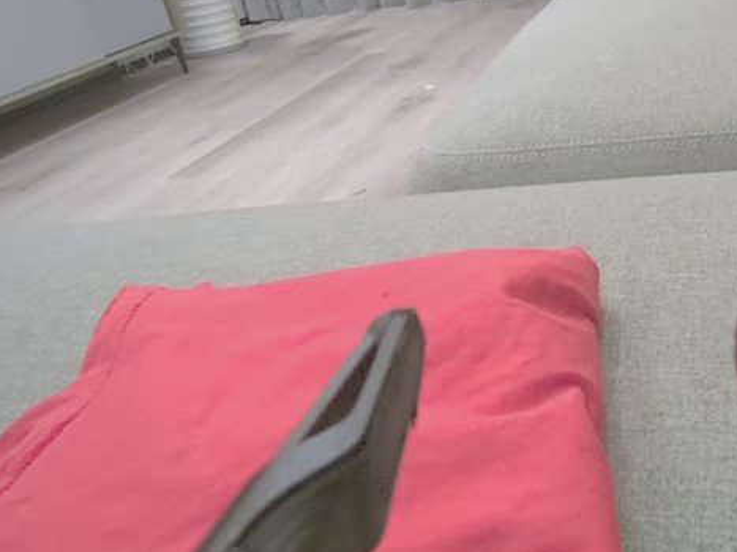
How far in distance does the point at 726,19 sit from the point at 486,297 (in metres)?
0.704

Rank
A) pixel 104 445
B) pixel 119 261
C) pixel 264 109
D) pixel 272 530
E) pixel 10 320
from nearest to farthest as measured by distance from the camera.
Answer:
pixel 272 530 < pixel 104 445 < pixel 10 320 < pixel 119 261 < pixel 264 109

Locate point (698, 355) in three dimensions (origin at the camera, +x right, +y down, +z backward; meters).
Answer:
(0.120, 0.030, -0.269)

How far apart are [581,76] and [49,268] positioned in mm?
482

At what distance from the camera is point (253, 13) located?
172.98 inches

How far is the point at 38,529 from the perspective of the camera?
9.75 inches

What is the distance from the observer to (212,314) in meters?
0.338

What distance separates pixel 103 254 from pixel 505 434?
378 mm

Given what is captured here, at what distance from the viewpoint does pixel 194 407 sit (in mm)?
281

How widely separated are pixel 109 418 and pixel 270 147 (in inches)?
73.69

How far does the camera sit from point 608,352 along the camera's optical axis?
0.285 m

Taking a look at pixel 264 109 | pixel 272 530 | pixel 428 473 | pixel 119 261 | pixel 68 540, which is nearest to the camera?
pixel 272 530

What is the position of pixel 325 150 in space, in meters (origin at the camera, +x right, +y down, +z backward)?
(-0.096, -0.309, -1.989)

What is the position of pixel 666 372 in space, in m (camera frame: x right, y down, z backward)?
(0.106, 0.036, -0.266)

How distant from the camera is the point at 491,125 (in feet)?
2.363

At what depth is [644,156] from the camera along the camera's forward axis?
2.060 feet

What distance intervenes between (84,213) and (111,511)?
1802 millimetres

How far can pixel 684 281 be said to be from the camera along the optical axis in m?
0.317

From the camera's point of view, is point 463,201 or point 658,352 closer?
point 658,352

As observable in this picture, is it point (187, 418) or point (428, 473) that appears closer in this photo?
point (428, 473)

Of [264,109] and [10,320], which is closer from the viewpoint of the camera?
[10,320]

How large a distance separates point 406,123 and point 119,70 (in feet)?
6.519

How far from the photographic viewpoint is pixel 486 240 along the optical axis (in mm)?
403
